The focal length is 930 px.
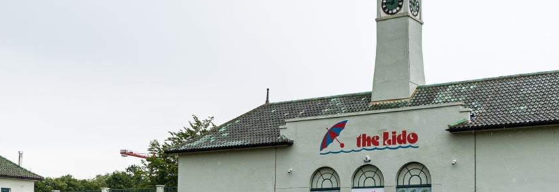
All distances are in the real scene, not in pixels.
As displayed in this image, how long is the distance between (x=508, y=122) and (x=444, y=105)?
2521mm

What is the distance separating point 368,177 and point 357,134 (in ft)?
5.36

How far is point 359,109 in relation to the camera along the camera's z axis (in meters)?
35.8

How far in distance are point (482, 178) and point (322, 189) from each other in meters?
6.68

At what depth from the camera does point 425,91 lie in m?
35.3

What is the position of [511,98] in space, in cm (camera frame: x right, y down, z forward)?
(813, 8, 3255)

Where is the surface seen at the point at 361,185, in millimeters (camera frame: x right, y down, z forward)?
(3056, 3322, 34478)

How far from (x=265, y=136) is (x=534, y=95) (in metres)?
11.1

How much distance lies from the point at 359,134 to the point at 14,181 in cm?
2569

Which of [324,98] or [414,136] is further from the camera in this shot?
[324,98]

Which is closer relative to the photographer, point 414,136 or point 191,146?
point 414,136

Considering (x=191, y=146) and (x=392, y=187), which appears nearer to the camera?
(x=392, y=187)

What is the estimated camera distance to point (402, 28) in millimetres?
35355

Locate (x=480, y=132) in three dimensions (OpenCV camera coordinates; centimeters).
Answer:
(685, 123, 3167)

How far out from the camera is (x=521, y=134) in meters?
30.9

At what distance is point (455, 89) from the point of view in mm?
34810

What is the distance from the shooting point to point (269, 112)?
40602mm

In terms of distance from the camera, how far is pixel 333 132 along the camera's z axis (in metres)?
35.2

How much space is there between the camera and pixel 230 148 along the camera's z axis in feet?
125

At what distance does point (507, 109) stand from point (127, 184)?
52.9 metres

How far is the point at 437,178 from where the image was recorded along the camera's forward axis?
32483mm
